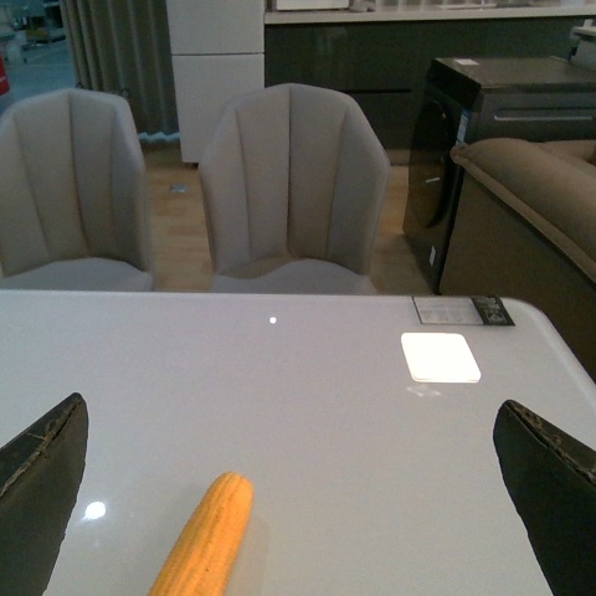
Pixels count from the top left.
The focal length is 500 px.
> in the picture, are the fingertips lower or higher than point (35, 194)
lower
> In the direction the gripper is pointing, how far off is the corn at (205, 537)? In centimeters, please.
16.7 cm
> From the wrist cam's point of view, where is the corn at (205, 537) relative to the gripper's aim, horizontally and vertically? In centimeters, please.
4.3 cm to the left; 28.2 cm down
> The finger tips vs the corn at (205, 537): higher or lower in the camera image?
higher
